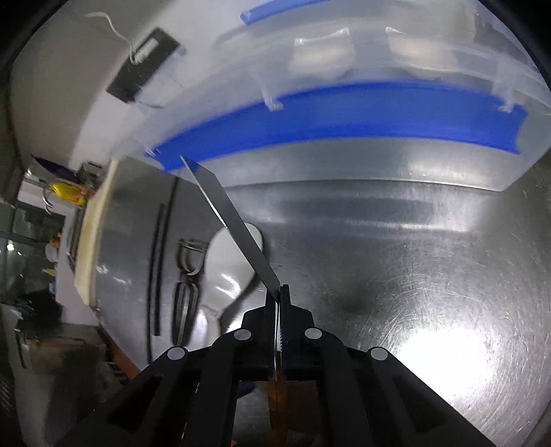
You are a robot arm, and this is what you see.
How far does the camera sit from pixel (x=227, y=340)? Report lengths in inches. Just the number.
2.9
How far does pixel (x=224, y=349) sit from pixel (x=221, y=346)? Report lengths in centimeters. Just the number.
0.2
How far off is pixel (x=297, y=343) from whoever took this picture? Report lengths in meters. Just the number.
0.075
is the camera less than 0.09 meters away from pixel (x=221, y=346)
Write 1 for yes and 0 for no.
1
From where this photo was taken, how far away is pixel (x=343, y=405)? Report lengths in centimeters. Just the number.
4.4
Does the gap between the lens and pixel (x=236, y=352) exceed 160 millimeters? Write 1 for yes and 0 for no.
0
